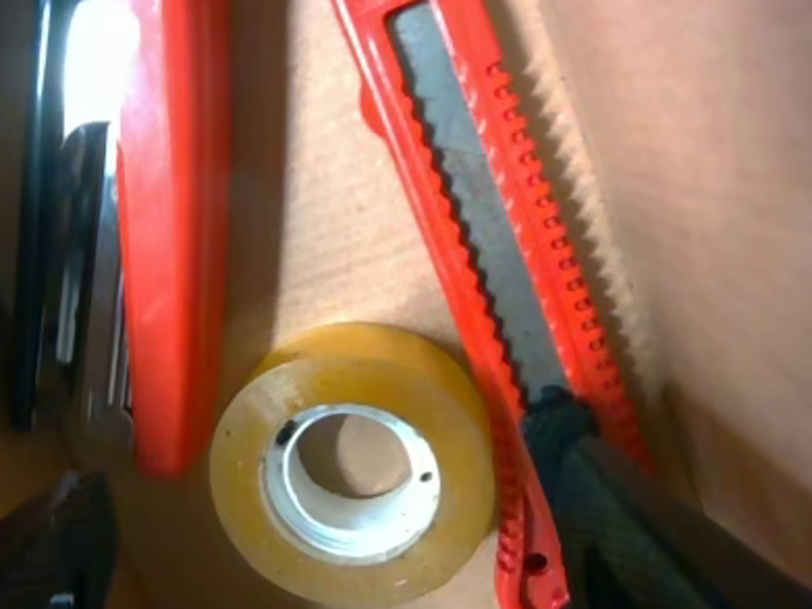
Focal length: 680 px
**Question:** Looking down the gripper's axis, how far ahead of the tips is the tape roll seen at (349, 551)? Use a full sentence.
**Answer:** Along the gripper's pointing direction, the tape roll seen at (349, 551) lies ahead of the fingertips by 1.1in.

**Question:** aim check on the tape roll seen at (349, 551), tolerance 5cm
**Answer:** yes

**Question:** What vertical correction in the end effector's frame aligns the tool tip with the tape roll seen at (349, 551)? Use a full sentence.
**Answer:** The gripper's vertical error to the tape roll seen at (349, 551), expressed in its own frame, is 1.5in down.

